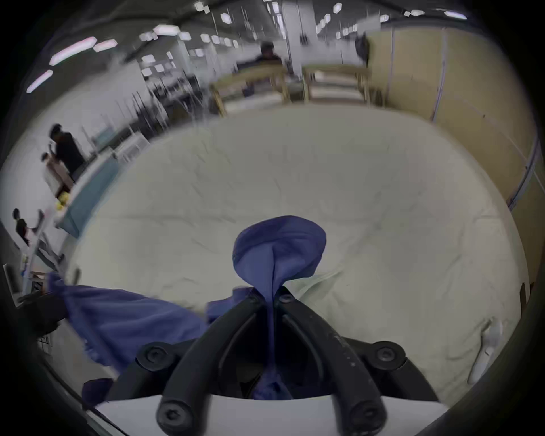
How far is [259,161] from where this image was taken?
53.3cm

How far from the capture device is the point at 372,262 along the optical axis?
24.3 centimetres

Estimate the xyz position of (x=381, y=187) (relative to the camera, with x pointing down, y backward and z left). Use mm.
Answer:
(-81, -352, -284)

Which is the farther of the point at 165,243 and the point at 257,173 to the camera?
the point at 257,173

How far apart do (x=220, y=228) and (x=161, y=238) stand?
19.5 cm

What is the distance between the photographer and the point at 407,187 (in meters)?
0.335

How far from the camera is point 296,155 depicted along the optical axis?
51.9 centimetres

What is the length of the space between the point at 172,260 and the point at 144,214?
31.4 cm

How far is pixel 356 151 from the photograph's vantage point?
1.600 ft

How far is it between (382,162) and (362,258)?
36.6 cm

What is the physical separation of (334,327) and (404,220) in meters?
0.266

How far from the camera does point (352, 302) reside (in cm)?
21.0

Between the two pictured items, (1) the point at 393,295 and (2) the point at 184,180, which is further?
(2) the point at 184,180

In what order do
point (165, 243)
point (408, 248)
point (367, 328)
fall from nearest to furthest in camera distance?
1. point (367, 328)
2. point (408, 248)
3. point (165, 243)

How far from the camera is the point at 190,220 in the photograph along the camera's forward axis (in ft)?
1.324

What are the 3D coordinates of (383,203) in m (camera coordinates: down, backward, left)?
(-0.035, -0.319, -0.260)

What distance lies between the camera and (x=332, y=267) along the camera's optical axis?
25.6 cm

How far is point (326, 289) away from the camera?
235 mm

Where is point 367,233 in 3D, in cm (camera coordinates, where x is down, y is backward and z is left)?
(2.9, -28.2, -18.7)

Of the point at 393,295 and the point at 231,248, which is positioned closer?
the point at 393,295

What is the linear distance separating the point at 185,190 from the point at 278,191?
0.345 meters

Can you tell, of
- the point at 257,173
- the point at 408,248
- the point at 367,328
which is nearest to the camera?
the point at 367,328

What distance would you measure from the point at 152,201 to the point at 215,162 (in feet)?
1.000
